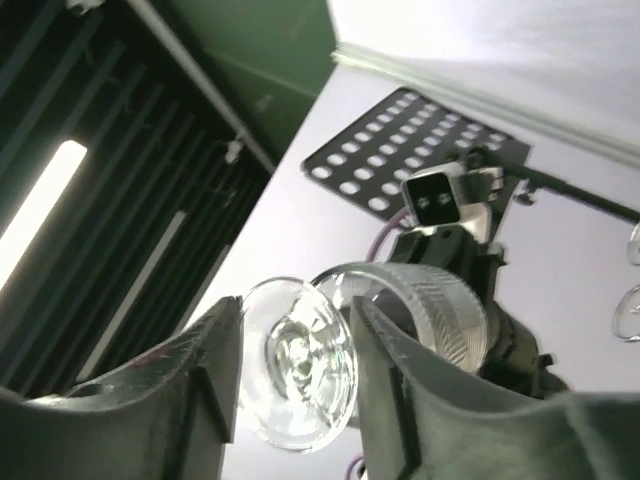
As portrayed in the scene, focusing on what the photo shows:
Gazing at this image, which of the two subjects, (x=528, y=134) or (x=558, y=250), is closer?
(x=558, y=250)

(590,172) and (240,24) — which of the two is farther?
(240,24)

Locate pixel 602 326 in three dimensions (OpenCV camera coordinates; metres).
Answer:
(0.514, 0.158, 0.796)

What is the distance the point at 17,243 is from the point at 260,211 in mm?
1270

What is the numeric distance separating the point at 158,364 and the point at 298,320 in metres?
0.065

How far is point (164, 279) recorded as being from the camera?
2.681 m

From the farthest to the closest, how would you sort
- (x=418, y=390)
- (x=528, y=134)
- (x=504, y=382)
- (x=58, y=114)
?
(x=58, y=114)
(x=528, y=134)
(x=504, y=382)
(x=418, y=390)

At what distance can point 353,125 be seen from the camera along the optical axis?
67.6cm

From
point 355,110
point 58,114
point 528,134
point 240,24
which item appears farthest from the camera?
point 58,114

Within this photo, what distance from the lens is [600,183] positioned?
2.793 feet

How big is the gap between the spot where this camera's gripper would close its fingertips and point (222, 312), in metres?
0.036

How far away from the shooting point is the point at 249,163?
9.805ft

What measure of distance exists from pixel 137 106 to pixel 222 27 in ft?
2.110

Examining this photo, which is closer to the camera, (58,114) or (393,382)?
(393,382)

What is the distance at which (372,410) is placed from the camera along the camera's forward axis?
0.098m

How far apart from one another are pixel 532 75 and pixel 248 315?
83.7 cm

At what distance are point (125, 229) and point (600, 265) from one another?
79.36 inches

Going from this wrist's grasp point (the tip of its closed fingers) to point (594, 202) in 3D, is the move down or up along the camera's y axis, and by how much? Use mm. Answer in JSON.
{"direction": "up", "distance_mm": 71}

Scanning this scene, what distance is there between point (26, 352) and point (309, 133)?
1.824 metres

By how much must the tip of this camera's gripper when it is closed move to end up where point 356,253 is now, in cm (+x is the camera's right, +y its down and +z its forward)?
(8.5, 0.7, 77.3)

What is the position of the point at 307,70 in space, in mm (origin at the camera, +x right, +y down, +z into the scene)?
(-46, -605, 1545)

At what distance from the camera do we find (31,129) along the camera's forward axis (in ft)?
5.042

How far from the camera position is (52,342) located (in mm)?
2062

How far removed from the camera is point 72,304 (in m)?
2.076

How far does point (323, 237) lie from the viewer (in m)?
0.944

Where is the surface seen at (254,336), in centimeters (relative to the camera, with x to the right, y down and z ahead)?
(-2.3, 3.3, 14.8)

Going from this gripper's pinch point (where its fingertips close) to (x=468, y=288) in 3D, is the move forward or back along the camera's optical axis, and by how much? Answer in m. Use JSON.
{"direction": "forward", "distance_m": 0.125}
